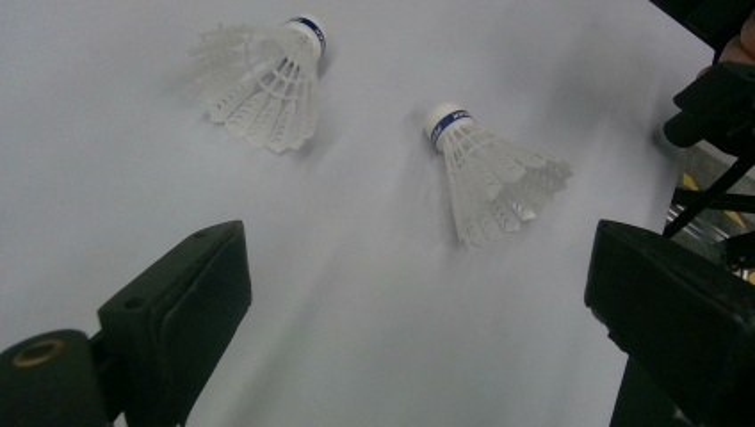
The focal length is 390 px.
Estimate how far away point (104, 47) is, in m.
0.20
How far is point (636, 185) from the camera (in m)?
0.26
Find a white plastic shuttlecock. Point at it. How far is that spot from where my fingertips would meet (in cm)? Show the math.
Where the fingertips would meet: pixel (410, 239), depth ≈ 11.4 cm
White plastic shuttlecock: pixel (506, 178), depth ≈ 17.2 cm
Ahead = object depth - fingertip depth = 17.2 - 11.4 = 5.8 cm
Right of the fingertips ≈ 4.8 cm
Down from the fingertips ≈ -2.3 cm
Distance = √(ahead² + right² + down²) = √(5.8² + 4.8² + (-2.3)²) = 7.9 cm
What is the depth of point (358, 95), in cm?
23.3
